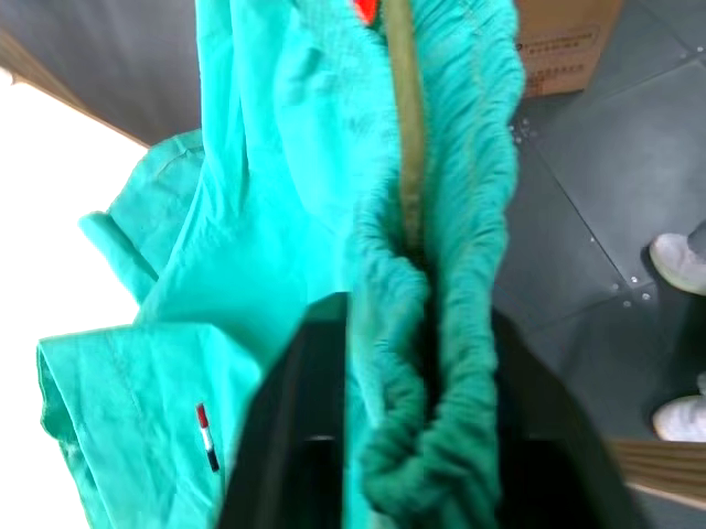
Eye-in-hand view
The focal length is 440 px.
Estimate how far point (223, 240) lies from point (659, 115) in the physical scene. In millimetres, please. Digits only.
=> 1202
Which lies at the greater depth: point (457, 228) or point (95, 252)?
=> point (95, 252)
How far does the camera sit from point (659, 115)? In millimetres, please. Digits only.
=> 1035
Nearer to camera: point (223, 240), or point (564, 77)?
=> point (223, 240)
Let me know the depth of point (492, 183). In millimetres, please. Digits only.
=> 71
